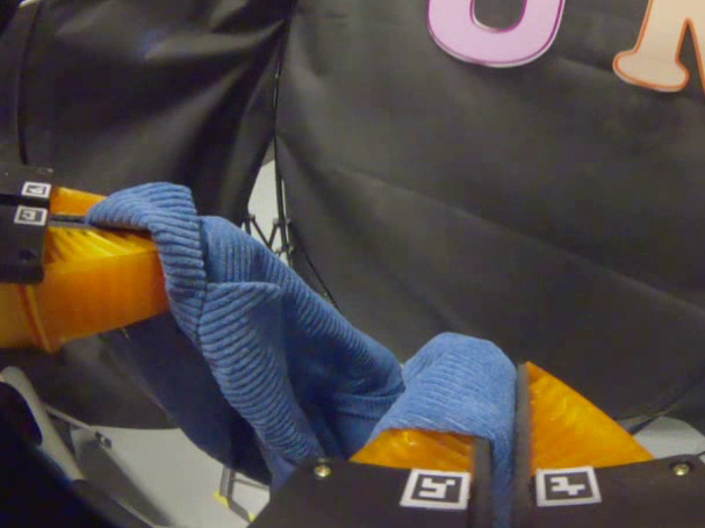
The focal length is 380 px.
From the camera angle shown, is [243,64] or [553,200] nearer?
[553,200]

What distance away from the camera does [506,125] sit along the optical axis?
497mm

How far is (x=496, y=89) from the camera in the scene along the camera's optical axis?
0.48 metres

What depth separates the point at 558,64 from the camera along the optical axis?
394 millimetres

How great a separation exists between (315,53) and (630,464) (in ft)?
2.77

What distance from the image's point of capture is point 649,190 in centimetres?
39.6

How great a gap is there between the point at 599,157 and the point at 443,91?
0.29 meters

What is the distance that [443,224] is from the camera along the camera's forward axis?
674 mm

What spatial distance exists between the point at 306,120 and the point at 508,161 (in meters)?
0.47

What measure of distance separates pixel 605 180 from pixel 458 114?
0.27 metres

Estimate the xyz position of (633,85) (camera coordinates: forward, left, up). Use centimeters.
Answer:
(33.5, -35.8, 27.7)

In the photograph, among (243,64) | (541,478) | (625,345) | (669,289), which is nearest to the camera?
(541,478)

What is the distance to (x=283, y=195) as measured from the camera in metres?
0.97

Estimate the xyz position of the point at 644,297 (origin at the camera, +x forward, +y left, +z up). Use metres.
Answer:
(0.484, -0.480, -0.083)

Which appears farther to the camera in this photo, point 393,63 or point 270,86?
point 270,86

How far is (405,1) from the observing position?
19.56 inches

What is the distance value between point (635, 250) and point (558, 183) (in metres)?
0.18

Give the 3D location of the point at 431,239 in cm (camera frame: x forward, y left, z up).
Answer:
(71.2, -15.4, 5.4)

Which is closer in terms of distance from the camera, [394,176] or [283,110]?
[394,176]

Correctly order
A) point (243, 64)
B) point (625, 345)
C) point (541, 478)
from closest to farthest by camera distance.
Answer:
point (541, 478), point (625, 345), point (243, 64)

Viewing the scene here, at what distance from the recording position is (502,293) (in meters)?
0.68

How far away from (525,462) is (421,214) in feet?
2.13

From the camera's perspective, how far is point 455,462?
8.4cm
